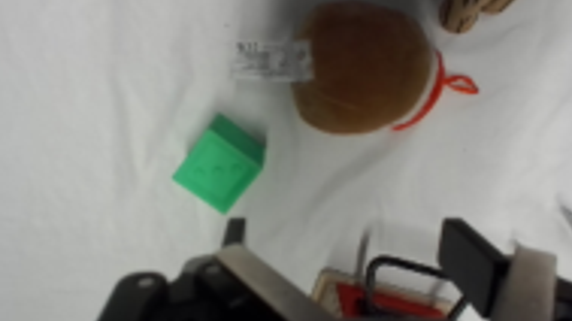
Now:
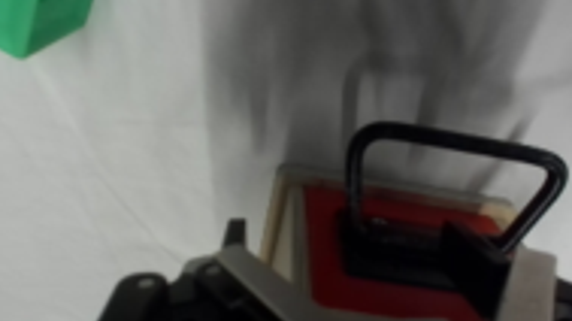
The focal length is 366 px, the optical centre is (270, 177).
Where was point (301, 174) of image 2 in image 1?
[335, 277]
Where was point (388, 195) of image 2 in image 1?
[383, 293]
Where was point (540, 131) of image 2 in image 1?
hidden
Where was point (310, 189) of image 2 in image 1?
[340, 285]
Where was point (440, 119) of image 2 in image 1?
[411, 253]
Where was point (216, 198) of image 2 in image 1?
hidden
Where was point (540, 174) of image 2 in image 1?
hidden
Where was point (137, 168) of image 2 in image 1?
hidden
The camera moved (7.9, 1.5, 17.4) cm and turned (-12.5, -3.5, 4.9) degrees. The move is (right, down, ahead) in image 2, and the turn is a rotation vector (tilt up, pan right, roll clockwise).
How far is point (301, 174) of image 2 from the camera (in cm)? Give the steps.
Match in image 1: (335, 277)
Lens distortion: small
With the camera's turn undone = (335, 277) rotated by (12.5, 3.5, -4.9) degrees = (361, 189)
Shift in x = 361 − 301 = 60 px
Pixels from centre = 361 − 270 = 91 px
Depth = (focal length × move right − pixels from centre × move ahead) / shift = (366 × 7.9 − 91 × 17.4) / 60 = (2891.4 − 1583.4) / 60 = 1308 / 60 = 21.8 cm
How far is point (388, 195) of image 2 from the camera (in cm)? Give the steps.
Match in image 1: (383, 293)
Lens distortion: small
With the camera's turn undone = (383, 293) rotated by (12.5, 3.5, -4.9) degrees = (409, 201)
Shift in x = 409 − 388 = 21 px
Pixels from centre = 409 − 270 = 139 px
Depth = (focal length × move right − pixels from centre × move ahead) / shift = (366 × 7.9 − 139 × 17.4) / 21 = (2891.4 − 2418.6) / 21 = 472.8 / 21 = 22.5 cm
